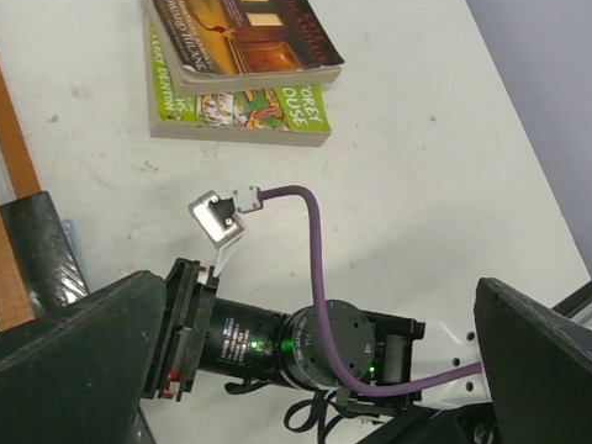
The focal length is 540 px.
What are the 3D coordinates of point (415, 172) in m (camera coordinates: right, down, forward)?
(0.160, -0.067, 0.704)

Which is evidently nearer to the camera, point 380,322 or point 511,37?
point 380,322

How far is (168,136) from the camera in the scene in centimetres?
56.5

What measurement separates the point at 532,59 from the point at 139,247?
67.4 centimetres

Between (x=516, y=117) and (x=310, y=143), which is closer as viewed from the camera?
(x=310, y=143)

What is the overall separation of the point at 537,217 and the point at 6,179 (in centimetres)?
69.0

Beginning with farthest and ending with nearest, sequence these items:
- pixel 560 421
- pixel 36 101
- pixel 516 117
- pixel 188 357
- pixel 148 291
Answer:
pixel 516 117 → pixel 36 101 → pixel 188 357 → pixel 148 291 → pixel 560 421

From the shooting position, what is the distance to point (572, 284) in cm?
78.4

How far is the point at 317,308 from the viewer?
350 millimetres

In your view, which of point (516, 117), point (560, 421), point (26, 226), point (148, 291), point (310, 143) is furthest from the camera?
point (516, 117)

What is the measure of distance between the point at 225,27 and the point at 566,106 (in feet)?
1.805

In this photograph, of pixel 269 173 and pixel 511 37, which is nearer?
pixel 269 173

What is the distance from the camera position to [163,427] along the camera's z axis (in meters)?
0.494

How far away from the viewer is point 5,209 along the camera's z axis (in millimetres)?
413

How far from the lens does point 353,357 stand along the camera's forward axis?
35.1cm

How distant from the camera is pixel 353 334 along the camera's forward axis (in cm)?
35.4

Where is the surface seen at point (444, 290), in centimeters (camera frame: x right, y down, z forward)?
(19.1, 8.8, 67.3)

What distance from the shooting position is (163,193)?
552 millimetres

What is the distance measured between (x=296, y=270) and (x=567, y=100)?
53.1 centimetres

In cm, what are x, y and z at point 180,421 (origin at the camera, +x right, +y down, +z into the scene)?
(-10.6, 18.5, 50.1)

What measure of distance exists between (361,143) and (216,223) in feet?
1.030

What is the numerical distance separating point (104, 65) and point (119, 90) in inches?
1.14

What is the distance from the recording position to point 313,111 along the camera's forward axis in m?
0.623
